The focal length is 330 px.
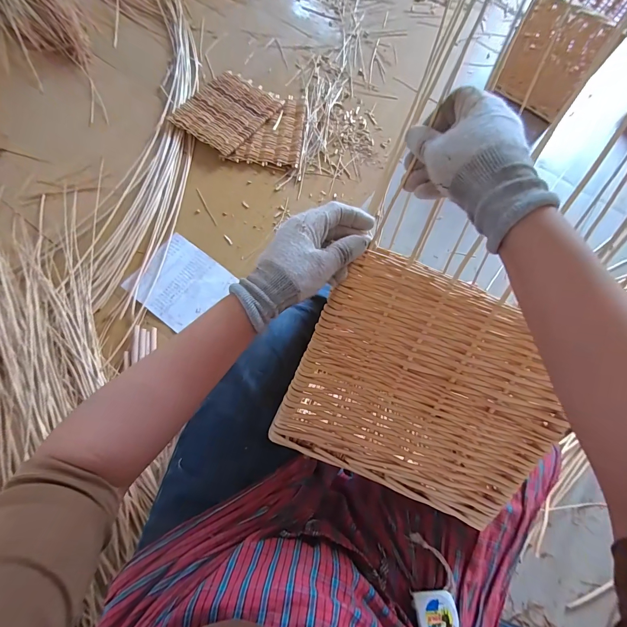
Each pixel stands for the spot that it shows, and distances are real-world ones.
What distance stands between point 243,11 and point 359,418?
5.058 ft

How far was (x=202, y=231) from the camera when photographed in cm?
97.2

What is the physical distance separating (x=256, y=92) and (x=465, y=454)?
1.205 m

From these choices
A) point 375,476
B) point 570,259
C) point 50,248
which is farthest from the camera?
point 50,248

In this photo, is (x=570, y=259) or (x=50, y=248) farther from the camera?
(x=50, y=248)

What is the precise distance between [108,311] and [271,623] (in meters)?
0.821

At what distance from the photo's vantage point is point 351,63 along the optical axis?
3.872ft

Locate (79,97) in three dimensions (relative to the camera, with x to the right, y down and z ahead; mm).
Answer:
(-783, -725, 1099)

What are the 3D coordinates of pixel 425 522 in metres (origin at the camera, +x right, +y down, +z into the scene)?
(0.157, 0.294, 0.460)

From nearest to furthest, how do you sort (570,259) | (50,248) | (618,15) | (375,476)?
(570,259)
(375,476)
(50,248)
(618,15)

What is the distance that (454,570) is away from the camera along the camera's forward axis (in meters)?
0.430

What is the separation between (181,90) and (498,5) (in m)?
1.270

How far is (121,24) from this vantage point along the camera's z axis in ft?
3.933

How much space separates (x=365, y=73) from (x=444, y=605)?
56.67 inches

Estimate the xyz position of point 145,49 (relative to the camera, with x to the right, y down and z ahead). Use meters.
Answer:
(-0.595, -0.938, 1.163)

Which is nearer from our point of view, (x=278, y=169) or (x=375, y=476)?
(x=375, y=476)

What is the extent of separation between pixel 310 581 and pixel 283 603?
3.4 cm

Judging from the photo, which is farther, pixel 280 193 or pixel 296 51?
pixel 296 51

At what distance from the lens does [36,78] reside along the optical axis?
1125 mm

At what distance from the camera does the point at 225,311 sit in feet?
0.984

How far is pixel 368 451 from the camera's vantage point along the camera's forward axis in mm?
428

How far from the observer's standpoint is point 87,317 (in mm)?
857

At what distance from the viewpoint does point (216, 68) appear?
1.162 meters
